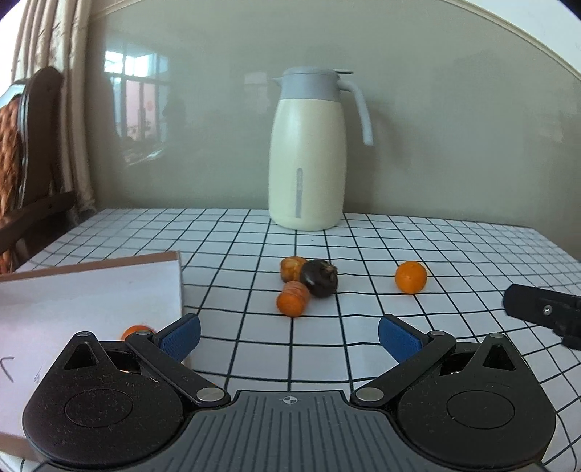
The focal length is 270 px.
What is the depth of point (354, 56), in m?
0.430
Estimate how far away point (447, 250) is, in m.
0.397
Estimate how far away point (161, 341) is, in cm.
9.2
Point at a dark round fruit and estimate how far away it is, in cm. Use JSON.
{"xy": [317, 274], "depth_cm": 27.6}
